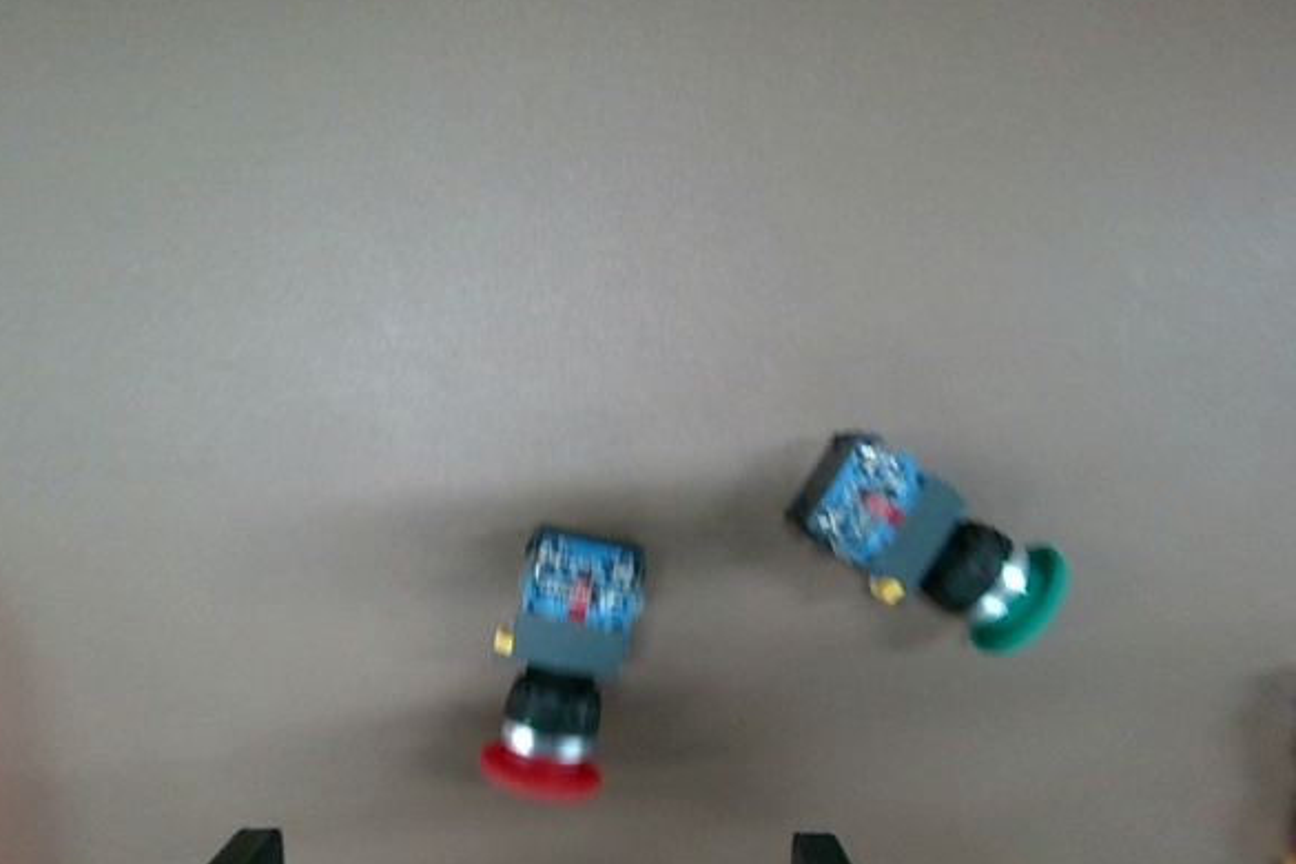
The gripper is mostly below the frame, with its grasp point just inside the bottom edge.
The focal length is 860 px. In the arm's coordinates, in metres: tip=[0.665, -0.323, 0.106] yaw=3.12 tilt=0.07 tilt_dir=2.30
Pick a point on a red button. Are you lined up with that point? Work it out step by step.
Red button: pixel (561, 650)
Where the gripper would land: (544, 693)
Error right in the image ~ 0.006 m
Error up in the image ~ 0.013 m
Image right, in the arm's axes = (cos(yaw), sin(yaw)) = (cos(3.12), sin(3.12)) = (-1.000, 0.022)
Image up, in the arm's axes = (-sin(yaw), cos(yaw)) = (-0.022, -1.000)
Move = error right * image right + error up * image up = 0.006 * (-1.000, 0.022) + 0.013 * (-0.022, -1.000) = (-0.006, -0.013) m
Goal = tip + move = (0.665, -0.323) + (-0.006, -0.013) = (0.659, -0.336) m
Distance to move = sqrt((-0.006)**2 + (-0.013)**2) = 0.014 m
Lined up (within 0.02 m)? 0.014 < 0.02, so yes
